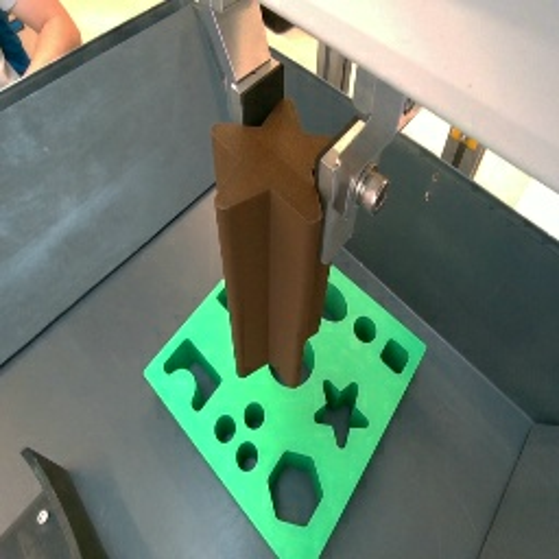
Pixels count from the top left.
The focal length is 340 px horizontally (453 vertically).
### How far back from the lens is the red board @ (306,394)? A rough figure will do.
I can't find the red board in this picture.

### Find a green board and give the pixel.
(389,389)

